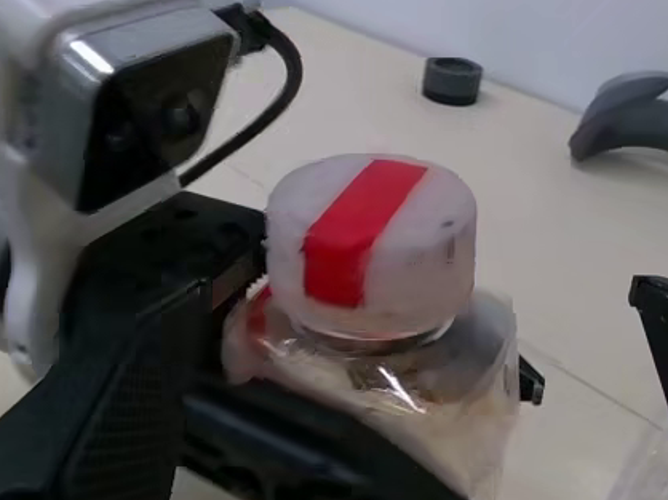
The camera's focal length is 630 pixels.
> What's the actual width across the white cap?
3.9cm or so.
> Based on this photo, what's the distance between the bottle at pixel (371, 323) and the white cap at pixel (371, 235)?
I'd say 1.6cm.
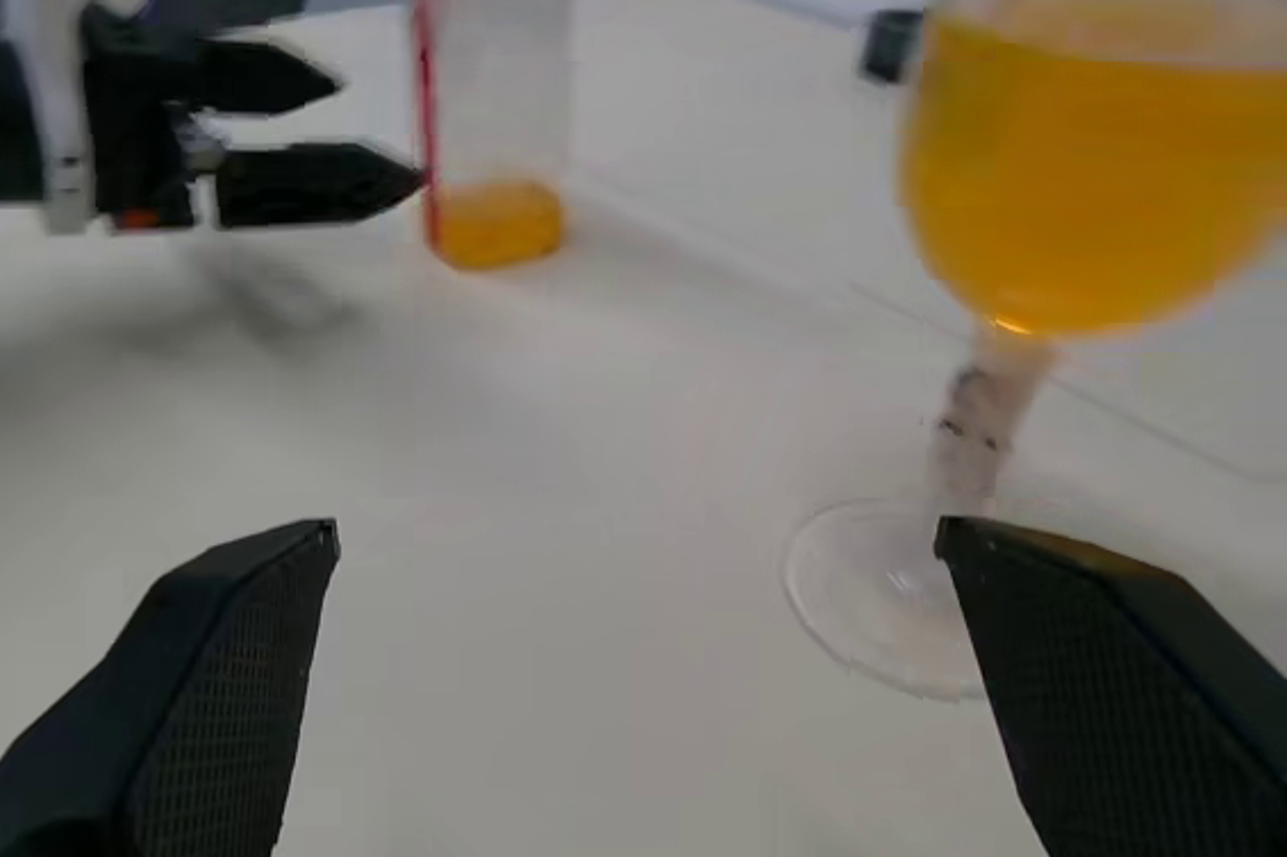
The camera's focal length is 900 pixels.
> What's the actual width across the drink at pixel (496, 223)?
3.3cm or so.
